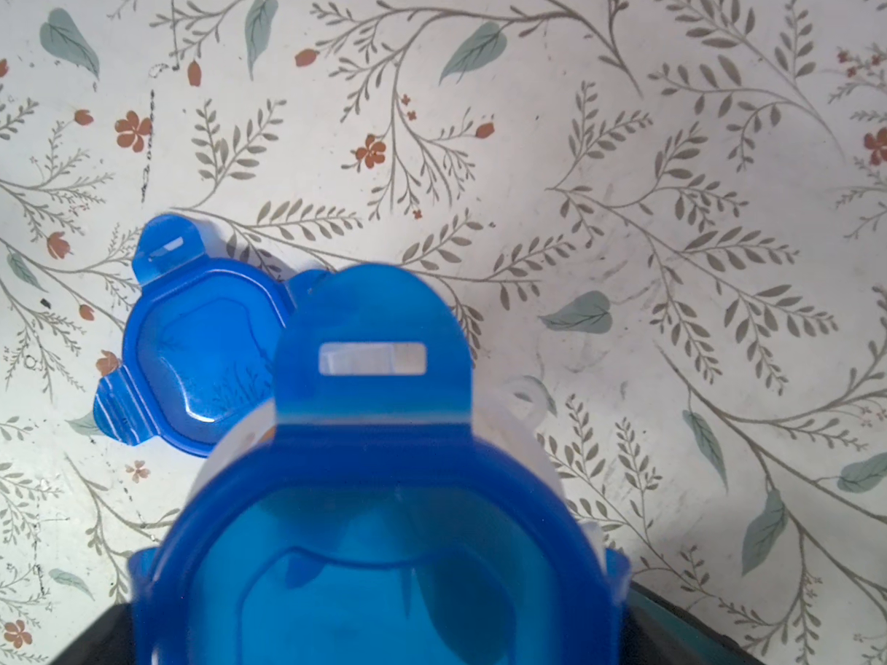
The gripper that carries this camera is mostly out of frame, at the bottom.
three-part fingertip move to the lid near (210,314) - left 7.8 centimeters, up 0.5 centimeters, forward 14.4 centimeters
